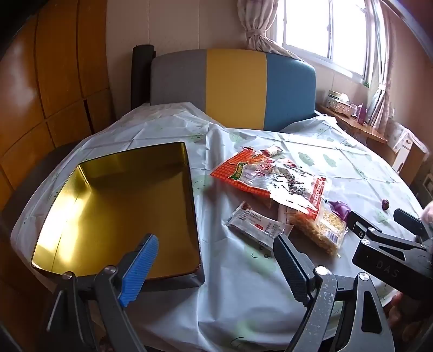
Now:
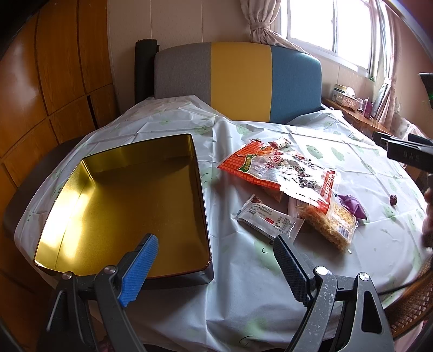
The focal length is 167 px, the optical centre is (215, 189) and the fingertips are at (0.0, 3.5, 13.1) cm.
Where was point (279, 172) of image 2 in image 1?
[270, 180]
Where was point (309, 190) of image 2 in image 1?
[299, 197]
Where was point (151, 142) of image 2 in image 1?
[146, 149]
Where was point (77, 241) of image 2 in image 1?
[74, 244]
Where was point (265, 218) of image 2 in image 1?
[255, 224]
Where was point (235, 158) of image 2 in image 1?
[227, 166]
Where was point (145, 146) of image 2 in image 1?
[140, 153]
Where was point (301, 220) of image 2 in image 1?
[290, 226]
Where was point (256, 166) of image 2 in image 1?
[247, 174]
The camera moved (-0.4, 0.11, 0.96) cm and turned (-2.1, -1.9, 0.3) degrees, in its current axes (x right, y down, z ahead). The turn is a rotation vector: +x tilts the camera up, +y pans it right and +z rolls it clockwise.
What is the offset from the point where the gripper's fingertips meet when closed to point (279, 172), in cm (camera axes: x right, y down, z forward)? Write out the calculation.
Match in image 1: (270, 180)
Lens distortion: small
Without the rotation = (270, 180) rotated by (2.1, 1.9, -0.3) degrees = (276, 173)
Parallax in x = 276 - 279 = -3 px, too small to triangulate
Estimated depth: about 25.8 cm
Right of the camera: about 10.6 cm
Down from the camera: about -2.7 cm
Offset = (right, down, depth) - fingertips = (10.6, -2.7, 25.8) - (0.0, 3.5, 13.1) = (10.6, -6.2, 12.7) cm
Would closing now pinch that exact spot? no
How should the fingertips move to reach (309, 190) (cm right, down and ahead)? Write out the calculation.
Match in image 1: (299, 197)
Lens distortion: too large to triangulate
Estimated depth: about 21.8 cm
Right of the camera: about 14.0 cm
Down from the camera: about 0.2 cm
Offset = (right, down, depth) - fingertips = (14.0, 0.2, 21.8) - (0.0, 3.5, 13.1) = (14.0, -3.3, 8.7) cm
Would closing now pinch that exact spot? no
